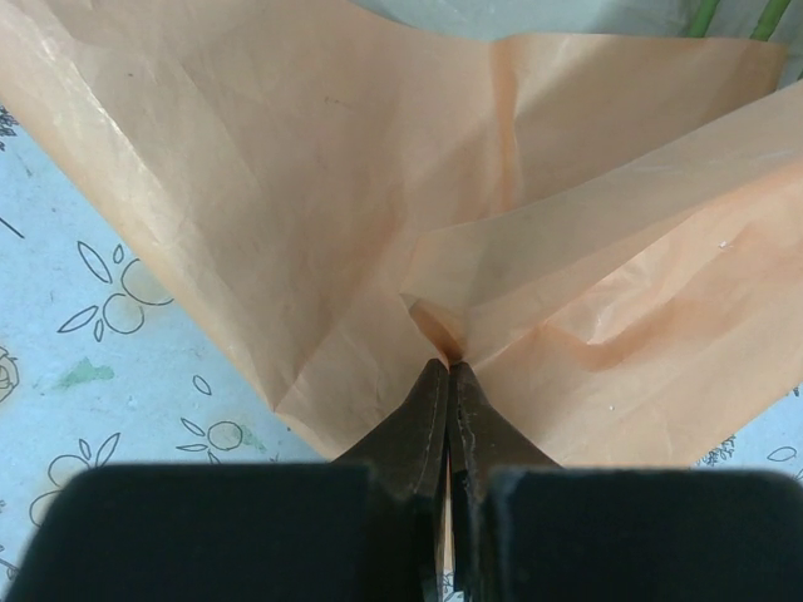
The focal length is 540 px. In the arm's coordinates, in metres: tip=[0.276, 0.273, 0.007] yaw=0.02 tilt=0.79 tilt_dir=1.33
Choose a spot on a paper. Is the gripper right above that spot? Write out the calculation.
Paper: at (279, 134)
Spot straight below the gripper: (445, 370)
Error right in the image ~ -0.042 m
Error up in the image ~ 0.061 m
Image right, in the arm's axes = (cos(yaw), sin(yaw)) = (cos(0.02), sin(0.02)) = (1.000, 0.020)
Image up, in the arm's axes = (-sin(yaw), cos(yaw)) = (-0.020, 1.000)
Move = error right * image right + error up * image up = -0.042 * (1.000, 0.020) + 0.061 * (-0.020, 1.000) = (-0.043, 0.060) m
New position = tip + move = (0.276, 0.273) + (-0.043, 0.060) = (0.233, 0.333) m
Length of the move = sqrt((-0.043)**2 + 0.060**2) = 0.074 m
Lined up (within 0.02 m)? 0.074 >= 0.02, so no
